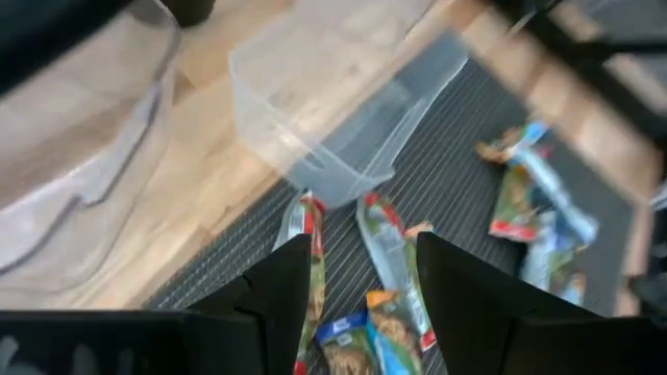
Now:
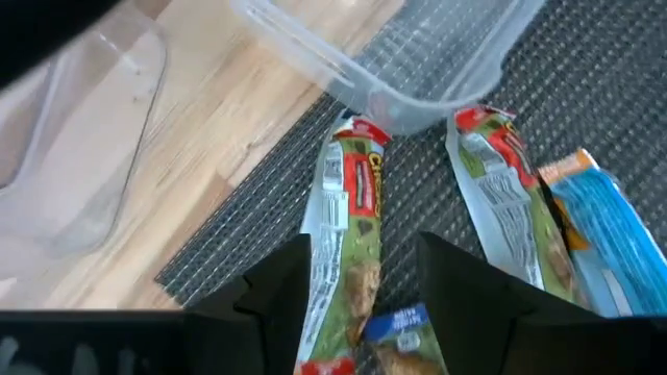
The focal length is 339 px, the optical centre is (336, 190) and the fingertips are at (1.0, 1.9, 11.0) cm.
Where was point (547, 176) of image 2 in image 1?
[412, 233]
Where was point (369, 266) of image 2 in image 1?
[318, 287]
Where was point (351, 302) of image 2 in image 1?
[308, 311]
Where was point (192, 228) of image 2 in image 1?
[176, 267]
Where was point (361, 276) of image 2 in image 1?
[313, 294]
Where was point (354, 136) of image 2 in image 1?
[310, 203]
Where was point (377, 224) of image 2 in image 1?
[322, 258]
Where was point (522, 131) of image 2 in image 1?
[395, 211]
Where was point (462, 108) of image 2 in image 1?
[365, 193]
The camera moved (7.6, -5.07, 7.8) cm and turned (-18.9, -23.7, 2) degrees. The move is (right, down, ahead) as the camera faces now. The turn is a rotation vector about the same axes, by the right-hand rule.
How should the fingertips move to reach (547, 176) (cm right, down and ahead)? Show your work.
In image 1: (412, 233)
Lens distortion: small
With the camera's turn undone = (412, 233) rotated by (18.9, 23.7, -2) degrees = (589, 109)
Shift in y = 109 − 176 = -67 px
Pixels from centre = 109 − 190 = -81 px
Depth = (focal length × move down − pixels from centre × move ahead) ÷ shift = (339 × (-5.07) − (-81) × 7.8) ÷ (-67) = (-1718.73 − (-631.8)) ÷ (-67) = -1086.93 ÷ (-67) = 16.2 cm
Right of the camera ≈ 10.2 cm
Down from the camera ≈ -0.7 cm
From the fingertips = (right, down, depth) − fingertips = (10.2, -0.7, 16.2) − (1.0, 1.9, 11.0) = (9.2, -2.6, 5.2) cm
Between the fingers? no
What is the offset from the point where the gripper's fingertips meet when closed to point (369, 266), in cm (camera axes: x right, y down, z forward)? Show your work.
In image 1: (318, 287)
Lens distortion: small
With the camera's turn undone = (318, 287) rotated by (18.9, 23.7, -2) degrees = (465, 172)
Shift in x = 465 − 369 = 96 px
Pixels from centre = 465 − 336 = 129 px
Depth = (focal length × move right − pixels from centre × move ahead) ÷ shift = (339 × 7.6 − 129 × 7.8) ÷ 96 = (2576.4 − 1006.2) ÷ 96 = 1570.2 ÷ 96 = 16.4 cm
Right of the camera = (x − centre x) × depth ÷ focal length = (369 − 336) × 16.4 ÷ 339 = 1.6 cm
Down from the camera = (y − centre y) × depth ÷ focal length = (266 − 190) × 16.4 ÷ 339 = 3.7 cm
From the fingertips = (right, down, depth) − fingertips = (1.6, 3.7, 16.4) − (1.0, 1.9, 11.0) = (0.6, 1.8, 5.4) cm
Between the fingers? no
